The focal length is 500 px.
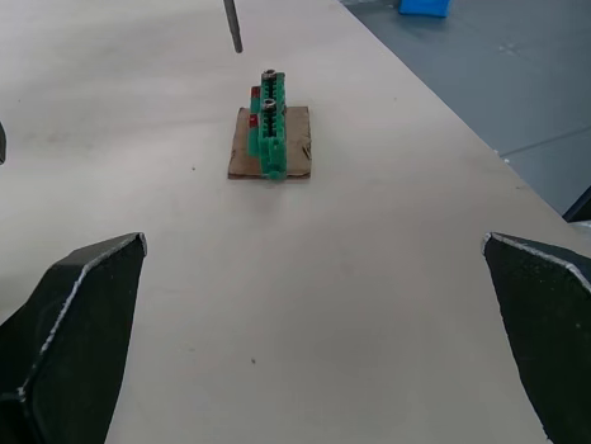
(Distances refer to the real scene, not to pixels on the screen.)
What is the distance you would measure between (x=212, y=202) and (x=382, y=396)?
7.9cm

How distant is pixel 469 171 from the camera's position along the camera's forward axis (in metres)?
0.168

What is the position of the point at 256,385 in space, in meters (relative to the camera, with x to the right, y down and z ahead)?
(-0.009, 0.037, 0.115)

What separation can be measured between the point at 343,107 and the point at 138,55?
0.101 metres

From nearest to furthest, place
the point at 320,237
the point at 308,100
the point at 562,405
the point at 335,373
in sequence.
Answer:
the point at 562,405 → the point at 335,373 → the point at 320,237 → the point at 308,100

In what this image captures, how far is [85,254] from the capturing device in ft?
0.277

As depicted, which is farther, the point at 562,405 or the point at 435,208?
the point at 435,208

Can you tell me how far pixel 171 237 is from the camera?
0.484ft

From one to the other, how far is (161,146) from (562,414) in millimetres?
147

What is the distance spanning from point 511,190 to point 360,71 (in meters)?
0.087

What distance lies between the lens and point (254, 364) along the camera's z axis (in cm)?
11.8

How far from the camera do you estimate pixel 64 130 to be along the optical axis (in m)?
0.185

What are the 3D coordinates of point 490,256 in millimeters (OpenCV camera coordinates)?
(39, 7, 102)

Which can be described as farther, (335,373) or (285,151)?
(285,151)

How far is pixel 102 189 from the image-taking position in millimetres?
162

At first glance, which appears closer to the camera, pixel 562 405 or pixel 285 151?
pixel 562 405

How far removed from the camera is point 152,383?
11.5cm

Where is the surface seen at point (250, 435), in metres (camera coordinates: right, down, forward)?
(-0.010, 0.046, 0.107)

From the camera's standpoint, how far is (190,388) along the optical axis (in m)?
0.114

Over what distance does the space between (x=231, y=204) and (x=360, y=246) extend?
43mm

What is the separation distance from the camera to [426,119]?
0.620ft

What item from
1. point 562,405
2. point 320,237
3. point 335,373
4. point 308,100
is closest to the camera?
point 562,405

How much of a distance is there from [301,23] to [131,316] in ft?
0.644
